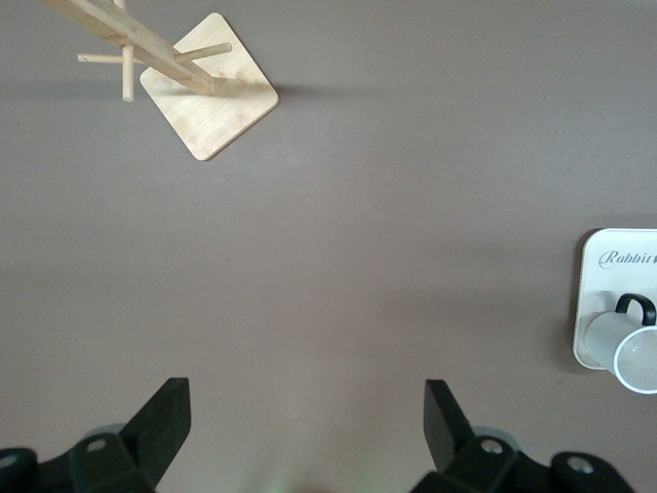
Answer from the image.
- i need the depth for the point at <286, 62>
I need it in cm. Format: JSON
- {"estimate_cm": 59.1}
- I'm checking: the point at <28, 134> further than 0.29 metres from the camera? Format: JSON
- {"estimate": true}
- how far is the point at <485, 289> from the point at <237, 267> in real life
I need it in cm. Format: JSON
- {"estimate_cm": 39.4}
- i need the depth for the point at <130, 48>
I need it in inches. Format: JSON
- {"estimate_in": 15.2}
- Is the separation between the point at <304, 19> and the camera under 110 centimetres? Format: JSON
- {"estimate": true}
